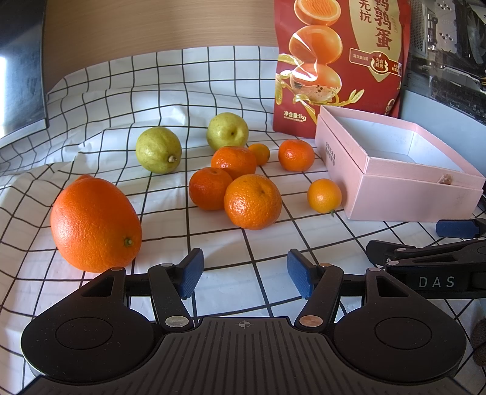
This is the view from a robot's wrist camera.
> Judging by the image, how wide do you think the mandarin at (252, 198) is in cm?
4.6
